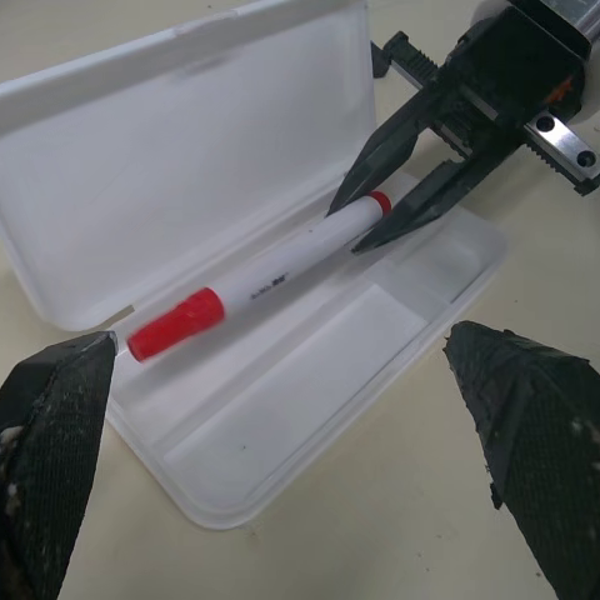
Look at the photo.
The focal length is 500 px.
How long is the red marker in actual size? 12.8 cm
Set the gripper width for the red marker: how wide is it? 1.5 cm
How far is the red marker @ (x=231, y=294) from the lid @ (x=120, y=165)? 6.3 cm
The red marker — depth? 19.4 cm
